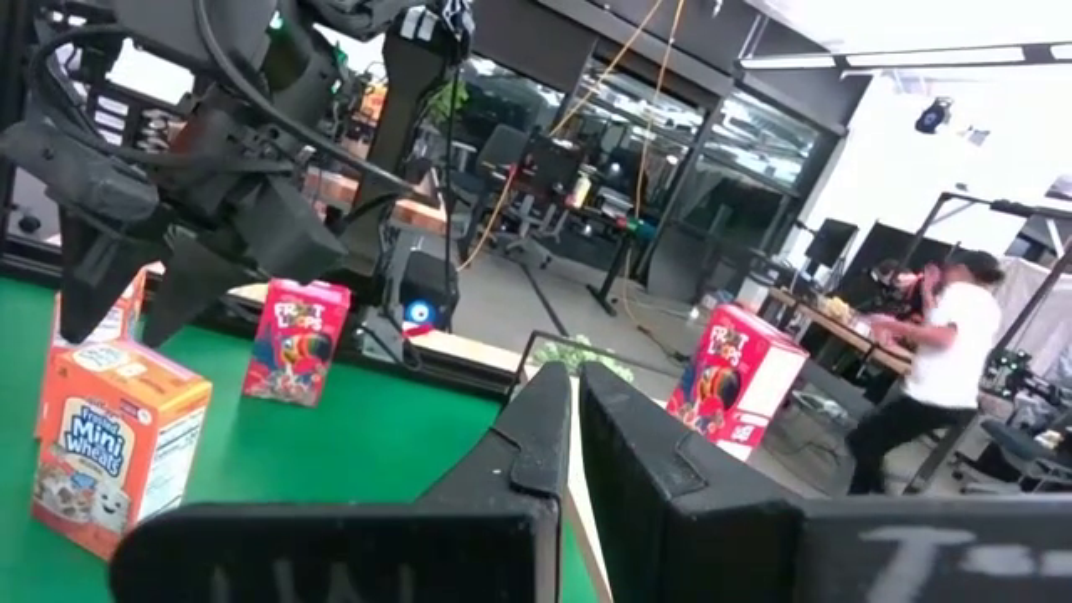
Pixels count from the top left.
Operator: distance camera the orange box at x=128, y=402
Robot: 0.309m
